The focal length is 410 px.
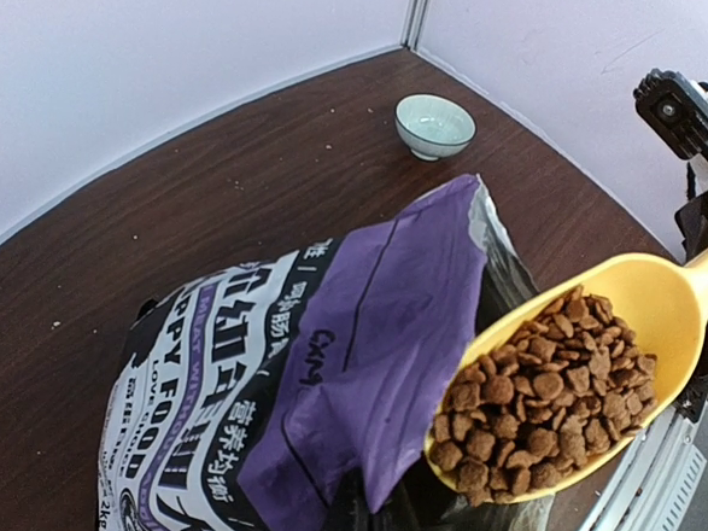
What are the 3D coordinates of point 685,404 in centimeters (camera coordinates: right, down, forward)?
(42.0, 17.4, 37.3)

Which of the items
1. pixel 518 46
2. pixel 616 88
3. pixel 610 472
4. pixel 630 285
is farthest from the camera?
pixel 518 46

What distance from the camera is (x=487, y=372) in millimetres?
110

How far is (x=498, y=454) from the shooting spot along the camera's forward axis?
98mm

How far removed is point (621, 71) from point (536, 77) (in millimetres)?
163

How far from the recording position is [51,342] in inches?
13.89

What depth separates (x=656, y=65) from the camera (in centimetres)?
44.7

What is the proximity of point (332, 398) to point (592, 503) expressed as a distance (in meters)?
0.402

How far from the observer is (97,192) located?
0.466 metres

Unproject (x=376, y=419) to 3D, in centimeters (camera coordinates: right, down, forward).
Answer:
(0.5, 3.2, 8.0)

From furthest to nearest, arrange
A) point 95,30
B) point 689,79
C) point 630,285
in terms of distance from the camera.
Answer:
point 689,79, point 95,30, point 630,285

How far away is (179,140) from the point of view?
52.9 cm

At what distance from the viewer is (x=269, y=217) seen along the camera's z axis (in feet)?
1.539

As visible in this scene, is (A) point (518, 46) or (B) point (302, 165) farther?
(A) point (518, 46)

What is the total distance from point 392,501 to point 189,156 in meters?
0.537

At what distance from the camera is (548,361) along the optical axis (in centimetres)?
11.0

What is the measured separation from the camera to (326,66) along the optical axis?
2.202 ft

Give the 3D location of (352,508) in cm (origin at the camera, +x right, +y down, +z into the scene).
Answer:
(-0.1, 5.0, 7.3)

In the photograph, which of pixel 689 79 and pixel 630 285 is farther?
pixel 689 79

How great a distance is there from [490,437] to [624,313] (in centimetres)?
8.6

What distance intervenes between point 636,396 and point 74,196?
60.9cm

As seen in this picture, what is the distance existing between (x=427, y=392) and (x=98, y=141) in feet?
1.891

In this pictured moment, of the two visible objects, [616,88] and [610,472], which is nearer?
[610,472]
